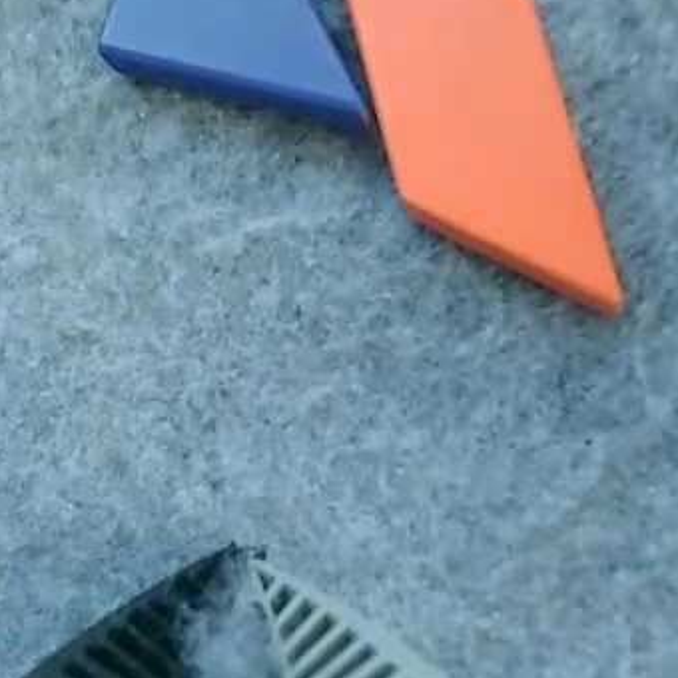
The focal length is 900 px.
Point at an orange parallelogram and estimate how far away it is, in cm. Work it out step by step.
Position in the image: (467, 92)
Opposite edges: (388, 160), (564, 107)
Span in pixels = √((564 - 388)² + (160 - 107)²) = 184 px
Real span ≈ 2.5 cm
Depth = focal length · real span / span in pixels = 900 · 2.5 / 184 = 12.2 cm
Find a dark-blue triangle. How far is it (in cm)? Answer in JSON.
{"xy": [224, 24], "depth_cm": 13.9}
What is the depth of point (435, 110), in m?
0.129
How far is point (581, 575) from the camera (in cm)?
12.7
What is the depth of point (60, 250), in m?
0.155
